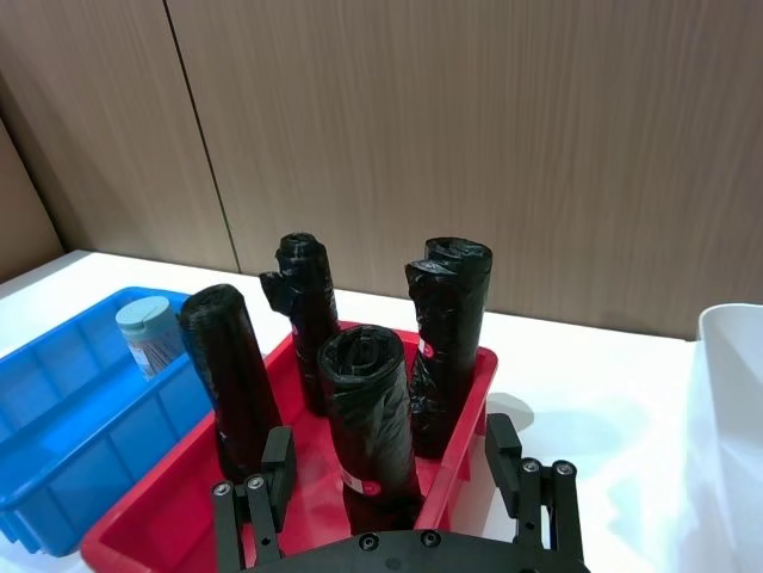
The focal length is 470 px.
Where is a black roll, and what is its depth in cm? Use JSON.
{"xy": [361, 363], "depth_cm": 22.4}
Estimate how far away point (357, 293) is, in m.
0.619
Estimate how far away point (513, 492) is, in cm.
13.6
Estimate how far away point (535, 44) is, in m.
0.398
